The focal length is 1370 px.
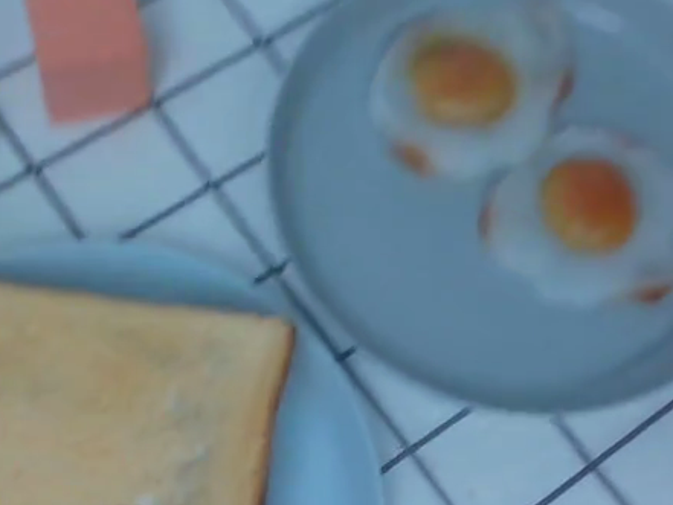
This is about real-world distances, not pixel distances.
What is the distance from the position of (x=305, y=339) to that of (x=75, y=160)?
122 millimetres

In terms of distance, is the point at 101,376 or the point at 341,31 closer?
the point at 101,376

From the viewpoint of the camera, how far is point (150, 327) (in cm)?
44.8

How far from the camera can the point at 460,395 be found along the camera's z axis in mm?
485

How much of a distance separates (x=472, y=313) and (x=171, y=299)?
110mm

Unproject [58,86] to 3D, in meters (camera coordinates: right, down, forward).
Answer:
(-0.103, -0.062, 0.517)

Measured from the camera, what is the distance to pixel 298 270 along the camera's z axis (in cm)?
50.1

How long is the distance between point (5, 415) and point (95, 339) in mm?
36

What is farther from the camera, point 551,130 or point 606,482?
point 551,130

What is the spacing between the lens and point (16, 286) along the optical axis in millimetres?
457

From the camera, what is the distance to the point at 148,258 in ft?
1.66

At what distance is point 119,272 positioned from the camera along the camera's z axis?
19.87 inches

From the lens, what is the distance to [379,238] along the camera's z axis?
0.52 meters

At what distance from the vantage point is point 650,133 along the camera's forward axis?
1.837 feet

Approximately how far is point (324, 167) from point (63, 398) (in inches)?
6.01

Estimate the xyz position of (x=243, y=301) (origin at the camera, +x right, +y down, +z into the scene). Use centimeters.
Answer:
(-3.3, 1.7, 49.2)

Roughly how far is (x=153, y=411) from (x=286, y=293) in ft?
0.29

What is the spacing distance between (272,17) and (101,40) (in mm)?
88

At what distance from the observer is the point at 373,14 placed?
0.57m

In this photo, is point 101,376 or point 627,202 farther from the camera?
point 627,202

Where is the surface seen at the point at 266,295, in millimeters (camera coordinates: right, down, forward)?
(-25, 15, 497)
